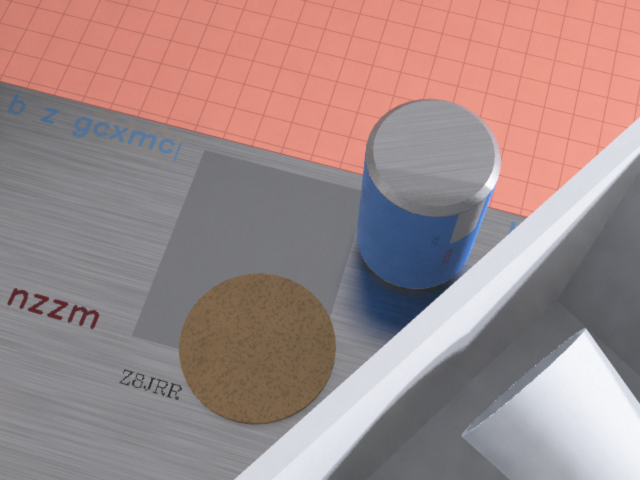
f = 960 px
Tell me the width of the can at <425, 191> in the real world.
(A) 0.07 meters (B) 0.15 meters (C) 0.02 meters (D) 0.03 meters
A
Jaw opening for the coaster at <257, 348>?
(A) 0.09 meters (B) 0.19 meters (C) 0.13 meters
A
